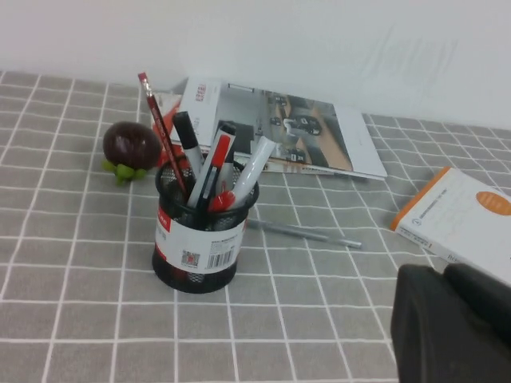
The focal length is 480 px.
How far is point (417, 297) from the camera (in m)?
0.09
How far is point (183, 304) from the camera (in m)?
0.44
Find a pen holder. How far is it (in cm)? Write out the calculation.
Position in the image: (197, 243)
Endpoints: (156, 223), (240, 242)
Apparent size = sqrt((240 - 156)^2 + (242 - 223)^2) = 86 px
Actual size: about 7.7 cm
Depth = focal length * actual size / apparent size = 480 * 7.7 / 86 = 43.0 cm
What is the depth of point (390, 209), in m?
0.62
